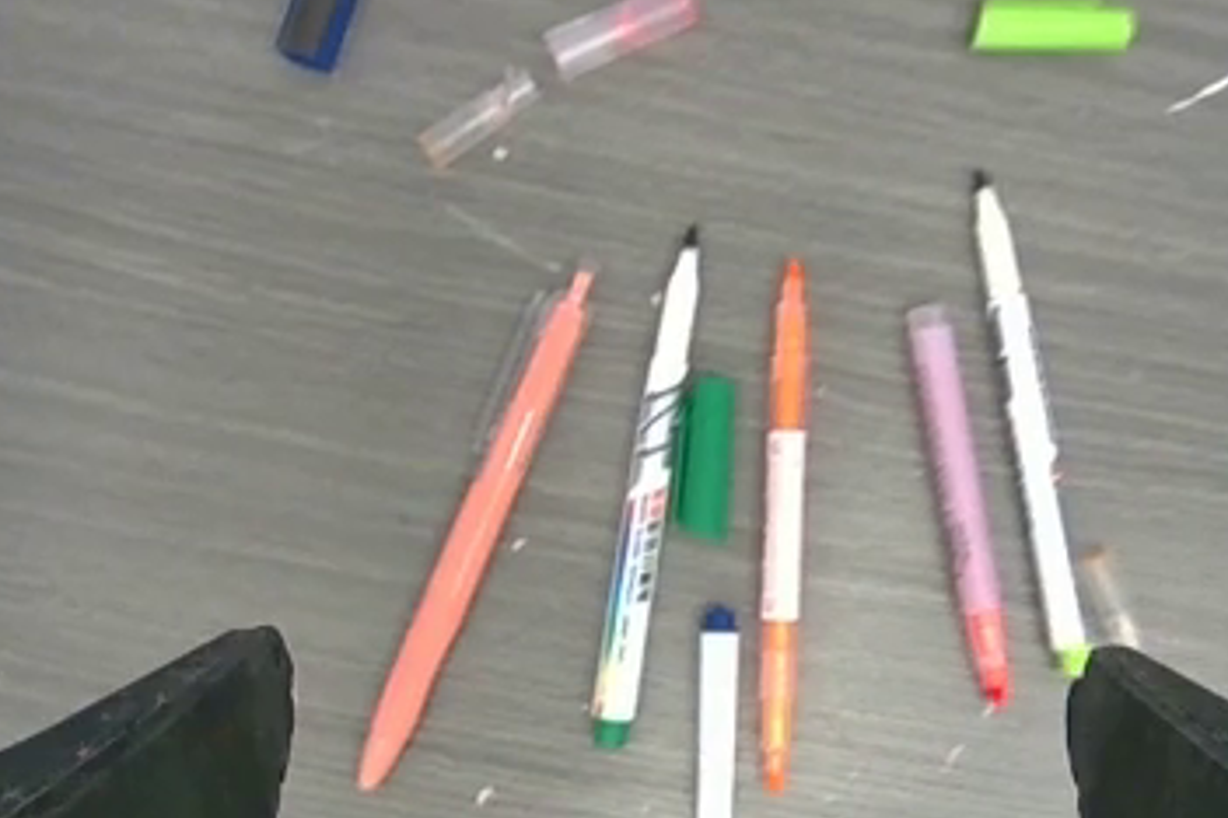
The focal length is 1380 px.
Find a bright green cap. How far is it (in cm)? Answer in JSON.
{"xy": [1054, 22], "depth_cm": 35.5}
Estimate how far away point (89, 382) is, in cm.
35.1
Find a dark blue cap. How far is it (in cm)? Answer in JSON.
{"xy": [320, 1], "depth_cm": 34.5}
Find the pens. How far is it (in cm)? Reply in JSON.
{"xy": [781, 529], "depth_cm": 35.1}
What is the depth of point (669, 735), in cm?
35.6
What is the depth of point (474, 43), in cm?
35.7
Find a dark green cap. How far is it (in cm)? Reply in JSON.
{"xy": [711, 449], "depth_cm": 35.0}
